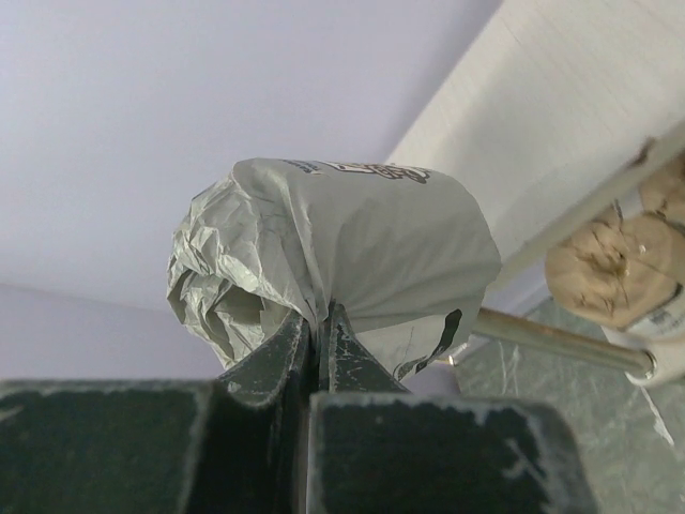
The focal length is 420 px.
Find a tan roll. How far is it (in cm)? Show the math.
Position in the image: (617, 272)
Endpoints: (615, 212), (615, 328)
Span in the image = 328 - 212 = 116 px
Physical span ~ 10.0 cm
Distance = focal length * physical span / span in the image = 420 * 10.0 / 116 = 36.2 cm
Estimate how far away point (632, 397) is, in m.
0.485
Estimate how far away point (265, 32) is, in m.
0.347
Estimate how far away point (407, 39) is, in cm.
35.4
